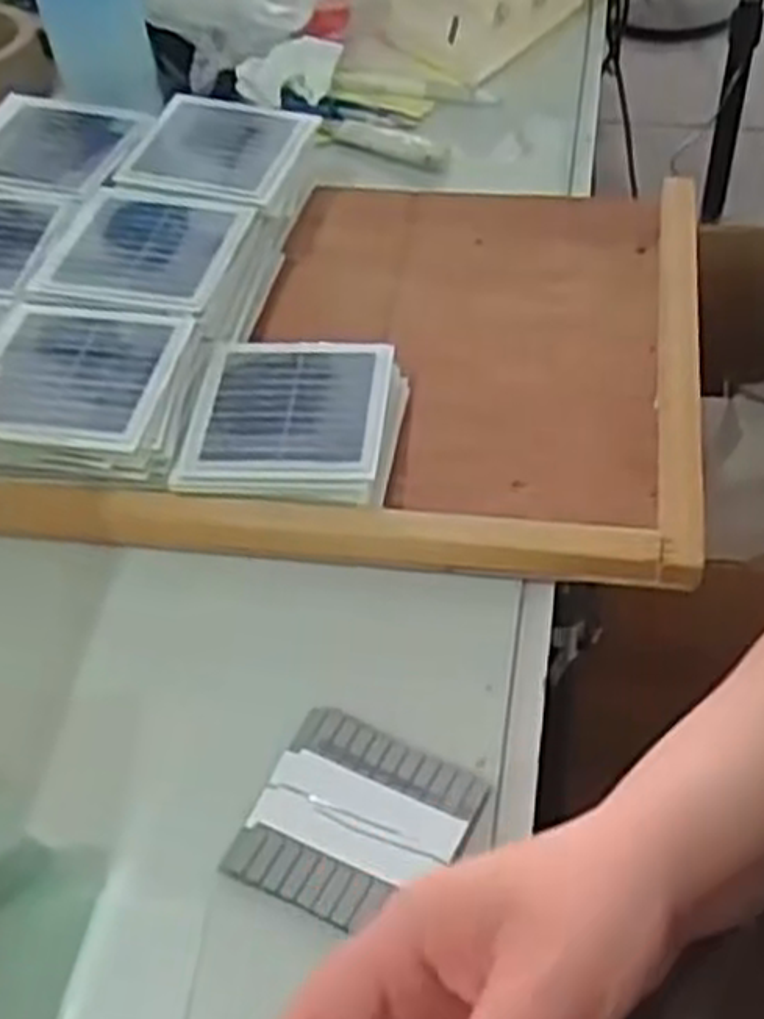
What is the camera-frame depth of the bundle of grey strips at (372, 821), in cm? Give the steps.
Opposite edges: (277, 759), (461, 852)
Actual span parallel to the image plane ≈ 8.2 cm
Apparent span = sqrt((461 - 277)^2 + (852 - 759)^2) = 206 px
Focal length ≈ 1130 px
Distance from the camera = focal length * actual span / apparent span = 1130 * 8.2 / 206 = 45.0 cm
